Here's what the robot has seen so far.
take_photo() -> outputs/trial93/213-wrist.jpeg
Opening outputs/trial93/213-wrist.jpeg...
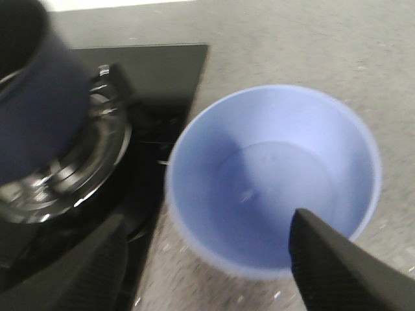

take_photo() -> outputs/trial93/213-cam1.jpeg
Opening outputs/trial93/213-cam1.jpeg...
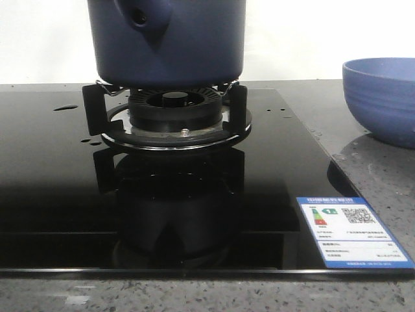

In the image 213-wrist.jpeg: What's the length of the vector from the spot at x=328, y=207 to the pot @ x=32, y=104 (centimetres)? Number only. 24.7
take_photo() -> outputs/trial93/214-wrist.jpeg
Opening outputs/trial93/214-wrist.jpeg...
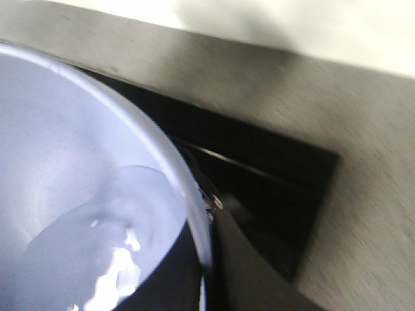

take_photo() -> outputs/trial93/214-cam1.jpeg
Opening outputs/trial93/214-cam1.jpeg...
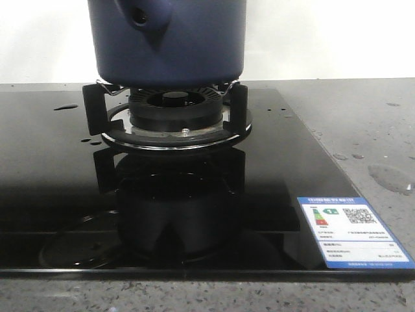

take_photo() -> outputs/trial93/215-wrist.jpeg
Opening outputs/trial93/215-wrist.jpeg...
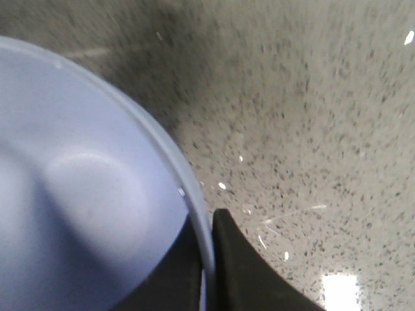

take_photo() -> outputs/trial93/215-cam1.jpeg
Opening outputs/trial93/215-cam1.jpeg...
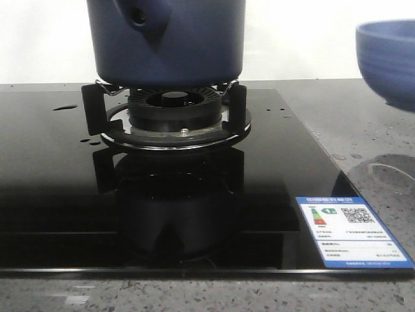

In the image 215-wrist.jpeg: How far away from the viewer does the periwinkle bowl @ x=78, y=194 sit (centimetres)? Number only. 15.0
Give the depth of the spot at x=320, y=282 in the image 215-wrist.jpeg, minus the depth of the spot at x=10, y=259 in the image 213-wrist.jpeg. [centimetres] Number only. -11.6
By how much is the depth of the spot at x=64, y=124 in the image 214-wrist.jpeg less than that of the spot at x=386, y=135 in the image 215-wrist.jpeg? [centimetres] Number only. 5.3
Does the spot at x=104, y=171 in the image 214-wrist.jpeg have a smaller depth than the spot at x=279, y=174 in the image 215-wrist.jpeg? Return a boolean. True
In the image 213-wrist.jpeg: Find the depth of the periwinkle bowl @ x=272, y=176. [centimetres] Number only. 29.1
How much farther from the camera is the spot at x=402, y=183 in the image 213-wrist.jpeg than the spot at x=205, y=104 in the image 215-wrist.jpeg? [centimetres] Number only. 6.9
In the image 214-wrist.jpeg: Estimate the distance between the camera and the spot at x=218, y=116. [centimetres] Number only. 39.7
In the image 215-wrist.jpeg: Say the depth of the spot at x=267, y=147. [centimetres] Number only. 19.9
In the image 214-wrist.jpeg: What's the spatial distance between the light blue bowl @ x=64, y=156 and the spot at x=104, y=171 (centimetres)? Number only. 1.9
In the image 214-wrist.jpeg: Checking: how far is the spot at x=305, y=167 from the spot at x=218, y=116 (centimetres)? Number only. 12.3
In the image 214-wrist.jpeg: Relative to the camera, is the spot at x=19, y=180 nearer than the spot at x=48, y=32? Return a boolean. True
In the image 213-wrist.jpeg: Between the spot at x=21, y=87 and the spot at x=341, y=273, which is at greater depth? spot at x=21, y=87
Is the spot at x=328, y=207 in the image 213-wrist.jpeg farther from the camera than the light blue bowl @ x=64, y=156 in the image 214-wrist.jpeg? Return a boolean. True
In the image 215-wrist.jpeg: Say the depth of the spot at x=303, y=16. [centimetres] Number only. 19.6
